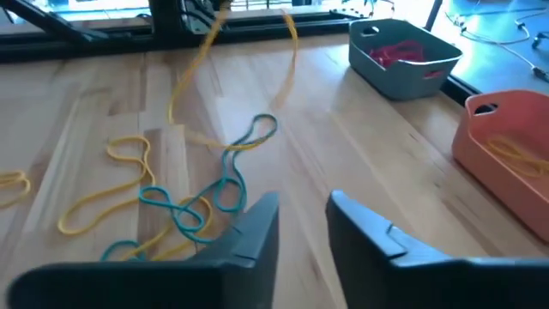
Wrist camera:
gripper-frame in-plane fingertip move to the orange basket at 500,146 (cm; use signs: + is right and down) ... +23.3, +4.3
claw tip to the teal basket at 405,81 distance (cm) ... 30.5
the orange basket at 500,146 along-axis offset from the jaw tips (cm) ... 19.4
